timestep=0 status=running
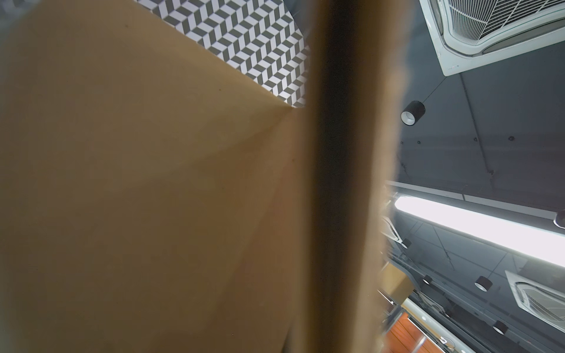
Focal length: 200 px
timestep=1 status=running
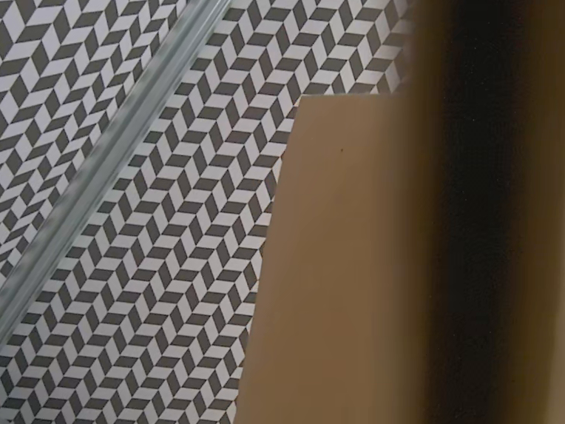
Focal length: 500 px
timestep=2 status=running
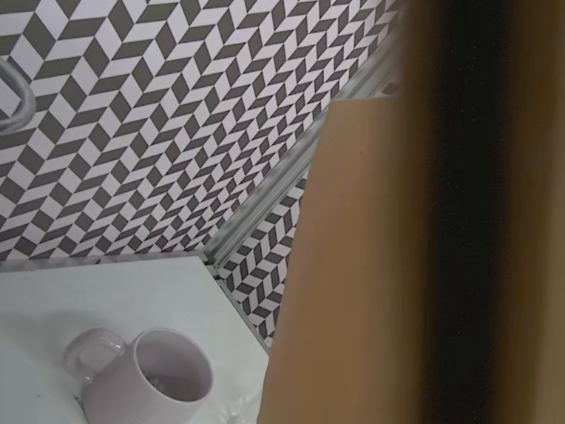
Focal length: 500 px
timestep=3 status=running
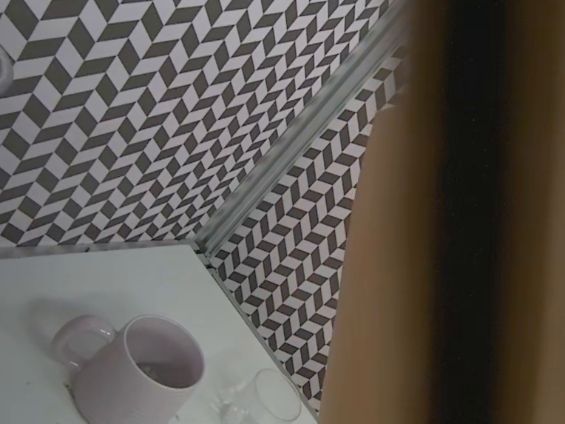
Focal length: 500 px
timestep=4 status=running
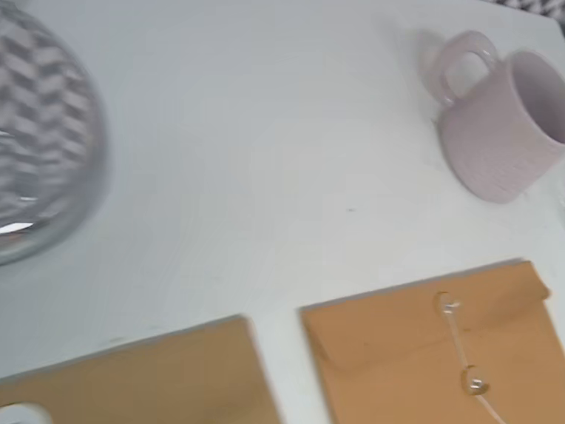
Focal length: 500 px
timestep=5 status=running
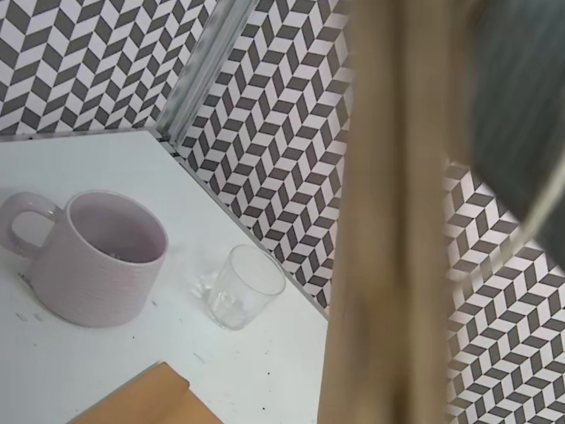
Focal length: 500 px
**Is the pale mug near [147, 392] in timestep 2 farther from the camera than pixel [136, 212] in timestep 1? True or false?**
false

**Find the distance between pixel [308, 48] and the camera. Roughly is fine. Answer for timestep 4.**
0.44 m

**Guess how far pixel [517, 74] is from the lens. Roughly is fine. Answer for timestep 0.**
1.30 m

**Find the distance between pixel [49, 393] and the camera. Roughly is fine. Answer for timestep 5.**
0.46 m

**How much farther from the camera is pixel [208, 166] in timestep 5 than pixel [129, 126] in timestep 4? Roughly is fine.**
0.52 m

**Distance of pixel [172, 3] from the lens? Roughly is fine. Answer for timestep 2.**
0.50 m

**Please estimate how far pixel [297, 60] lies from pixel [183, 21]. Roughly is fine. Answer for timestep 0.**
0.33 m

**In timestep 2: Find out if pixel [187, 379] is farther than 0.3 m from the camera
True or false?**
true

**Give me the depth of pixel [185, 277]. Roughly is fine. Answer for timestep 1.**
0.76 m

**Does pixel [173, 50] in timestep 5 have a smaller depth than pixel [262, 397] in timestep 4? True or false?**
false

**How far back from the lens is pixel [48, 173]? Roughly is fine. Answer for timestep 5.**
0.63 m

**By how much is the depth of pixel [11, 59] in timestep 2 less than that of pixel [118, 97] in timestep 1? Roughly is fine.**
0.28 m

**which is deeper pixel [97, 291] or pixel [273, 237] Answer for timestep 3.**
pixel [273, 237]

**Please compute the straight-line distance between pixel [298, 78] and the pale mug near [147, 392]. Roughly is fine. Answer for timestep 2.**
0.40 m

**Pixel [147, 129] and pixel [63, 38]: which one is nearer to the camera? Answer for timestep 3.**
pixel [63, 38]

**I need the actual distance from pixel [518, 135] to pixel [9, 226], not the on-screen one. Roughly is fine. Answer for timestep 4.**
0.34 m

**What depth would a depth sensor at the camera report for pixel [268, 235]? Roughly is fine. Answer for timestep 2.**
0.84 m

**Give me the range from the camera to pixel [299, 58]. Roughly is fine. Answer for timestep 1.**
0.74 m

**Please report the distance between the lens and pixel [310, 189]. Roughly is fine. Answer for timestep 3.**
0.80 m

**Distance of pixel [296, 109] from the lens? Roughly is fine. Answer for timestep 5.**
0.76 m

